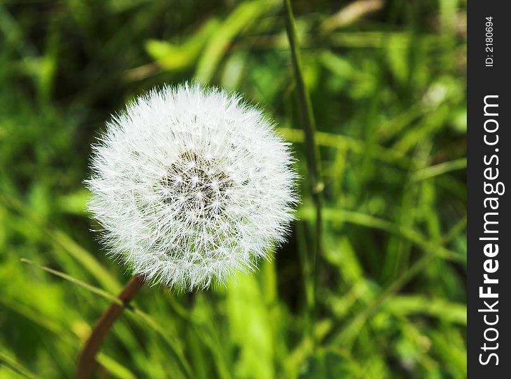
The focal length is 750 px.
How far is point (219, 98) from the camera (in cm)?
17.3
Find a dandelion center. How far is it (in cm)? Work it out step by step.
Location: (195, 187)
Edges: (165, 174), (225, 201)
Size in the image = √((225 − 165)² + (201 − 174)²) = 66 px
Physical size ≈ 1.4 cm
Depth = focal length × physical size ÷ size in the image = 750 × 1.4 ÷ 66 = 15.9 cm
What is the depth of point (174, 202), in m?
0.158
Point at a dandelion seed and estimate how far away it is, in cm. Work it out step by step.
Location: (192, 185)
Edges: (91, 174), (294, 200)
Size in the image = √((294 − 91)² + (200 − 174)²) = 205 px
Physical size ≈ 4.4 cm
Depth = focal length × physical size ÷ size in the image = 750 × 4.4 ÷ 205 = 16.1 cm
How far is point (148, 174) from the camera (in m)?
0.160
